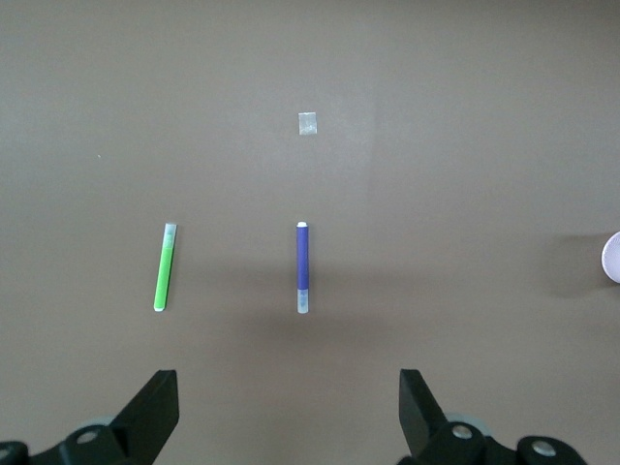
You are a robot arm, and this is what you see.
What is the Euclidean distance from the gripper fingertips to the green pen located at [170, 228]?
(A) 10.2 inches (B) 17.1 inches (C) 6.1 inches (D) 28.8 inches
B
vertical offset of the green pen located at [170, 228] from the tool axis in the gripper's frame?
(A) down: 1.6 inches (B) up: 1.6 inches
B
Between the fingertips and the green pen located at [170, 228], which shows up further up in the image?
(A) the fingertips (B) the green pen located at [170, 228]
B
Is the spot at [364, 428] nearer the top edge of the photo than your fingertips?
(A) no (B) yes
A
